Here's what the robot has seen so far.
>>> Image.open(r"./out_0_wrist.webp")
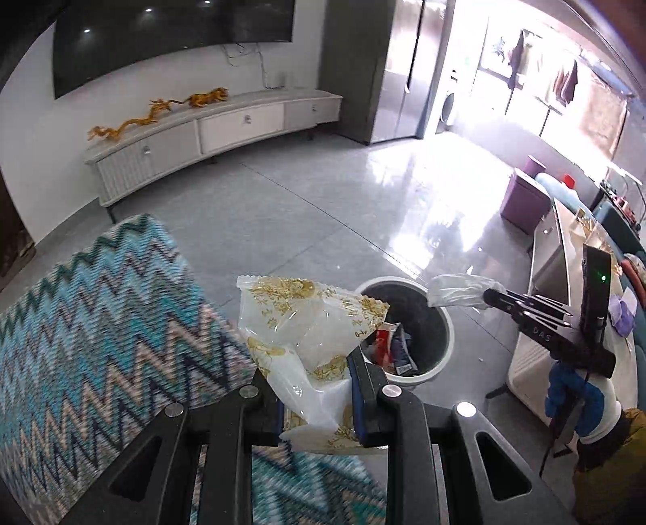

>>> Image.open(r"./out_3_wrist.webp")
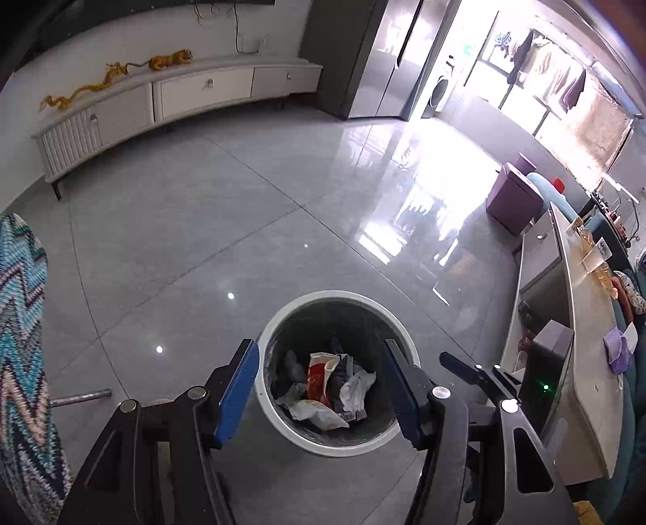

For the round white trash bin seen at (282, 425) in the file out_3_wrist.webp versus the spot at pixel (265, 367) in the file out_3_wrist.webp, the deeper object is the spot at pixel (265, 367) in the file out_3_wrist.webp.
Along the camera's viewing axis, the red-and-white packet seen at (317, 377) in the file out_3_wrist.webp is 0.371 meters out.
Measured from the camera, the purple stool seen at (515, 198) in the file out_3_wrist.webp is 1.114 meters away.
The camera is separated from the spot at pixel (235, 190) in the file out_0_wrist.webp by 1.177 meters.
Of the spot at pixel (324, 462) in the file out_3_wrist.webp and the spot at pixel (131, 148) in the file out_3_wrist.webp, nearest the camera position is the spot at pixel (324, 462) in the file out_3_wrist.webp.
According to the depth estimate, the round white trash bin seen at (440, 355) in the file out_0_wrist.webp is 0.454 meters from the camera.
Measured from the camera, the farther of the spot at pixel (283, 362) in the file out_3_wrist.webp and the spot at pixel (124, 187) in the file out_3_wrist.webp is the spot at pixel (124, 187) in the file out_3_wrist.webp.
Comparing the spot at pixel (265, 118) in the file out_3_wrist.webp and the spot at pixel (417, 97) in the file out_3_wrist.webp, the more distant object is the spot at pixel (417, 97) in the file out_3_wrist.webp.
